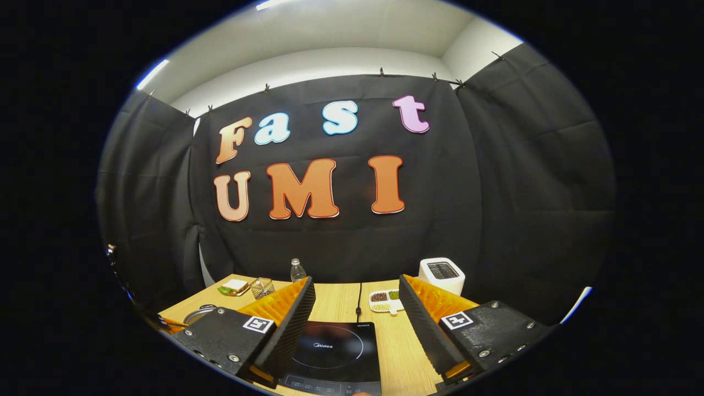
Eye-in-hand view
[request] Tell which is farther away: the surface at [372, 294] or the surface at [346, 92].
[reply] The surface at [346, 92].
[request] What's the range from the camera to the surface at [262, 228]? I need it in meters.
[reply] 0.833 m.
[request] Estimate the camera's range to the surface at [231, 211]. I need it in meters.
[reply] 0.822 m.
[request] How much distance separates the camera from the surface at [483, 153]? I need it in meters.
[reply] 0.756 m.
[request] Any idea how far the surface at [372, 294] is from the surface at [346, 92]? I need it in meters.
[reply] 1.141 m.
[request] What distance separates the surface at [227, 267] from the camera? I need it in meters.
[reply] 0.846 m.
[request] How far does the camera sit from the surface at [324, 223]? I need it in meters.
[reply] 0.827 m.
